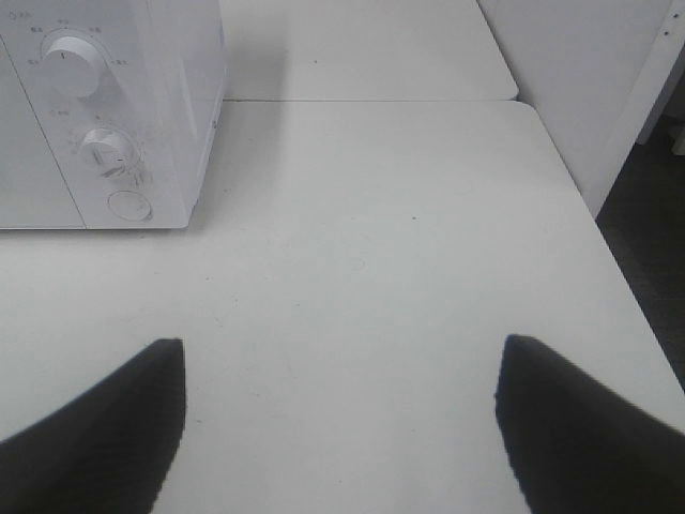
### Counting everything to the gripper's left as seen by the camera, is the round button at (130, 206) one of the things counted?
(A) yes (B) no
A

### If you stood in front of the camera facing into its lens, which hand would be on the side of the round button at (130, 206): left or right?
(A) right (B) left
A

### Which border of the image, right or left, is nearer to the microwave at (112, 86)?
(A) left (B) right
A

